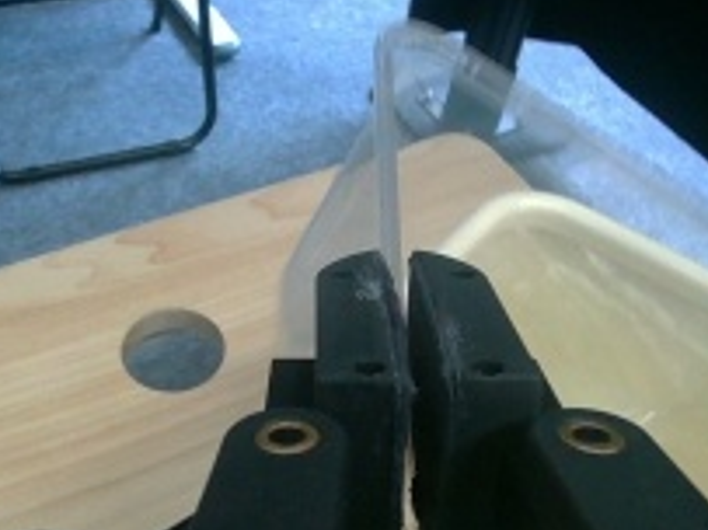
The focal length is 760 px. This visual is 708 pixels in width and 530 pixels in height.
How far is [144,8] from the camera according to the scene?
1.69m

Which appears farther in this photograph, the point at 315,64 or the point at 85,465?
the point at 315,64

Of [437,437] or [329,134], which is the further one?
[329,134]

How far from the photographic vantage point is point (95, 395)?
343 millimetres

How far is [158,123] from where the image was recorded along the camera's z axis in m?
1.44

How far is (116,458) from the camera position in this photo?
324mm

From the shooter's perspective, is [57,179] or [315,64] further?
[315,64]

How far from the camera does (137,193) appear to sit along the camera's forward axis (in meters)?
1.30

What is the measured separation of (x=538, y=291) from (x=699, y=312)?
0.168 ft

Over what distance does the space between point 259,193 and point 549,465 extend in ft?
1.28

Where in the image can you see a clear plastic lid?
[388,165]

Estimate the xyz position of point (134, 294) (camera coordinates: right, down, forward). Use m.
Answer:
(-0.113, 0.015, 0.385)

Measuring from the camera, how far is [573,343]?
0.27 meters

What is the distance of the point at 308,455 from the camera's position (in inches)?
2.76

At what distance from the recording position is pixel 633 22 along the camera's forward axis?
1.37 m

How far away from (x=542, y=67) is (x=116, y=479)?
158.1cm

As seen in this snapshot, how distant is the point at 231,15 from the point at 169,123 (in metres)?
0.42

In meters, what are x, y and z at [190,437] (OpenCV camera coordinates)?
(-0.074, 0.078, 0.336)
